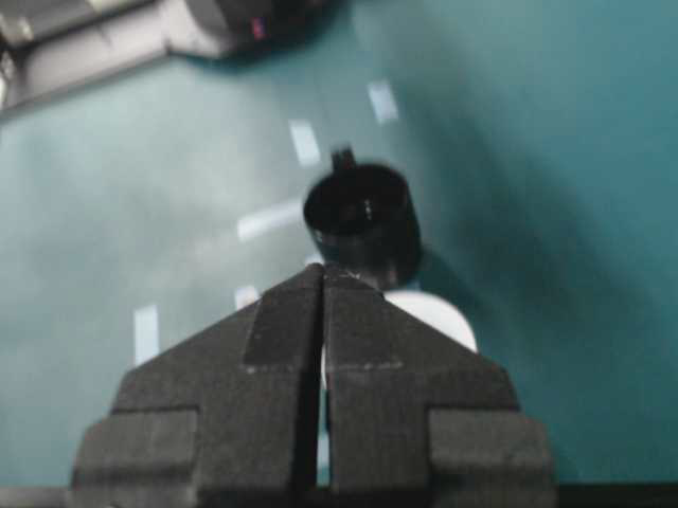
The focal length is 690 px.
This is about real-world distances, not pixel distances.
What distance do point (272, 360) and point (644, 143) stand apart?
1.426 ft

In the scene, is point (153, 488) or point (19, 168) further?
point (19, 168)

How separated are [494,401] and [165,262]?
0.440 metres

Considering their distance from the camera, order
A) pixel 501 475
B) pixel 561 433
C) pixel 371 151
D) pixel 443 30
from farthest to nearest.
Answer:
1. pixel 443 30
2. pixel 371 151
3. pixel 561 433
4. pixel 501 475

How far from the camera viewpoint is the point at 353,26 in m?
0.622

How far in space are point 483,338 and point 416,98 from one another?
227mm

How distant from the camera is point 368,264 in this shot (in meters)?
0.400

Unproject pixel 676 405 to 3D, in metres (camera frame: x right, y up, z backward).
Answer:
(0.175, -0.073, -0.352)

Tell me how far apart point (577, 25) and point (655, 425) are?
34.1cm

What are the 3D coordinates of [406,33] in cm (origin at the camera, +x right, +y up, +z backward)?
(6.2, 20.1, -59.8)

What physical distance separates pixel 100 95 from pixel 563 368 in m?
0.496

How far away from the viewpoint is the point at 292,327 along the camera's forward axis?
0.109 m

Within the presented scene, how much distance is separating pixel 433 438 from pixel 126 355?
1.332 feet

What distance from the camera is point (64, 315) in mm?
488

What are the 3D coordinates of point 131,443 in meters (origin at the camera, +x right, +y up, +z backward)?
(-0.023, -0.021, -0.079)

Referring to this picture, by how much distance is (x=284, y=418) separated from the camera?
3.39 inches

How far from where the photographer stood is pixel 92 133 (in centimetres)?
61.9

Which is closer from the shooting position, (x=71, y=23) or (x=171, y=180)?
(x=171, y=180)

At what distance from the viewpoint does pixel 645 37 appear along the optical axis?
52.0 centimetres

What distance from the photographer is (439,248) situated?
17.72 inches

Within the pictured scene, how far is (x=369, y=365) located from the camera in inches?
3.63

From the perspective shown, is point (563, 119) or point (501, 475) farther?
point (563, 119)

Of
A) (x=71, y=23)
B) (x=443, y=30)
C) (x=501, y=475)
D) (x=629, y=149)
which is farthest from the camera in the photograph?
(x=71, y=23)
